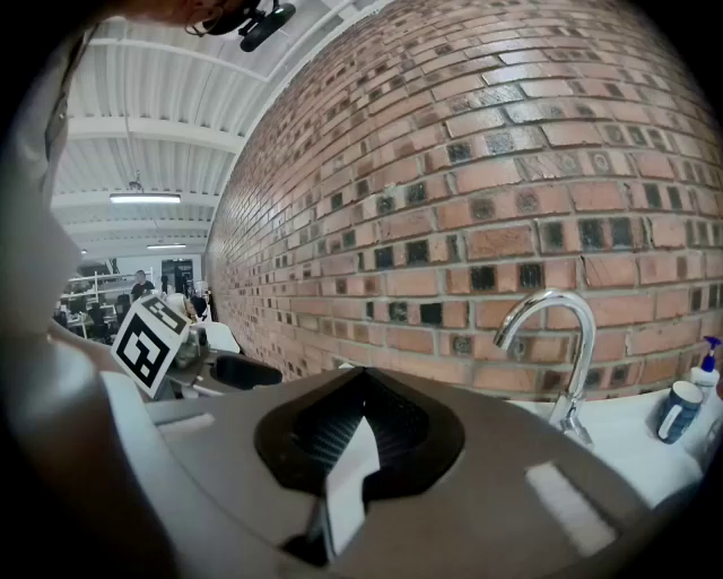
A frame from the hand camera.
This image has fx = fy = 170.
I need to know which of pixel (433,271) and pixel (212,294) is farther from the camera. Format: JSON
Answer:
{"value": "pixel (212,294)"}
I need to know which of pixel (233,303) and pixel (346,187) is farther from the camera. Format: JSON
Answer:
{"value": "pixel (233,303)"}
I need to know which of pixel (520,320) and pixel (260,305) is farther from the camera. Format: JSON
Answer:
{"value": "pixel (260,305)"}
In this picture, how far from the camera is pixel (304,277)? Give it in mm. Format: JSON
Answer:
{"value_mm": 577}
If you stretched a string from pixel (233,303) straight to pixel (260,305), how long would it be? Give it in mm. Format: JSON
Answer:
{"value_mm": 894}
